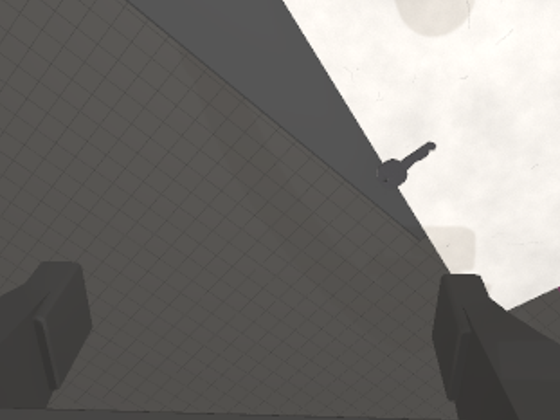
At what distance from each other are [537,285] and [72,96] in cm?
120.1

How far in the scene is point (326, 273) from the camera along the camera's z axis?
61.92 inches

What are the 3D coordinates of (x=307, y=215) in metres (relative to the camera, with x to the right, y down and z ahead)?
(0.072, 0.014, 1.490)

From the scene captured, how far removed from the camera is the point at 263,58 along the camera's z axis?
365mm

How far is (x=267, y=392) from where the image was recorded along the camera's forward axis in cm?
179.0

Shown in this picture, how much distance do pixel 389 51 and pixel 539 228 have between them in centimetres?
17.8

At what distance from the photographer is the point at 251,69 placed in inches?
14.54

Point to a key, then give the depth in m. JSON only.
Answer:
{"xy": [400, 166], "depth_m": 0.392}

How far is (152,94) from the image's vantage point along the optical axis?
135.4 centimetres

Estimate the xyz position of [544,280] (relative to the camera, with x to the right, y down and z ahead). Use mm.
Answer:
(208, 55, 435)

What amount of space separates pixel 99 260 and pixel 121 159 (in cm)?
31.3

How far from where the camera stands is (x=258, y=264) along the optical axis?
1568 mm

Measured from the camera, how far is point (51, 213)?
1.521 m

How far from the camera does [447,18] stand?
0.346 meters
